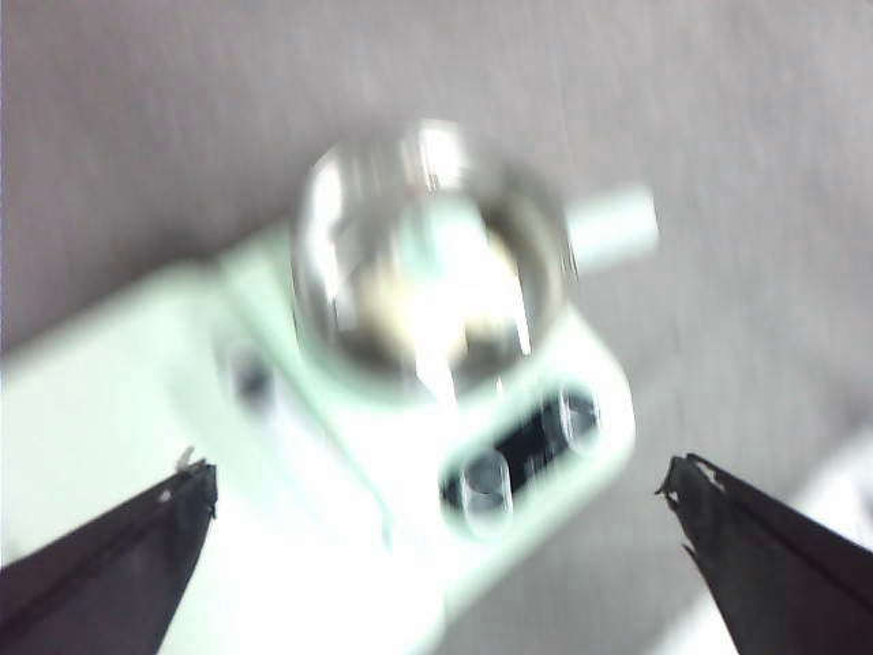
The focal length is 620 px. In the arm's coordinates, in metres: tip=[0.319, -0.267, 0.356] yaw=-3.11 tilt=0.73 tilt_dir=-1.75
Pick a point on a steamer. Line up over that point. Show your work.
Steamer: at (437, 261)
Spot straight below the gripper: (377, 526)
Error right in the picture ≈ 0.021 m
Error up in the picture ≈ 0.118 m
Picture right, in the arm's axes = (cos(yaw), sin(yaw)) = (cos(-3.11), sin(-3.11)) = (-1.000, -0.032)
Picture up, in the arm's axes = (-sin(yaw), cos(yaw)) = (0.032, -1.000)
Move = error right * picture right + error up * picture up = 0.021 * (-1.000, -0.032) + 0.118 * (0.032, -1.000) = (-0.017, -0.119) m
Goal = tip + move = (0.319, -0.267) + (-0.017, -0.119) = (0.302, -0.386) m
Distance to move = sqrt((-0.017)^2 + (-0.119)^2) = 0.120 m
Lined up before the move (within 0.02 m)? 0.120 >= 0.02, so no
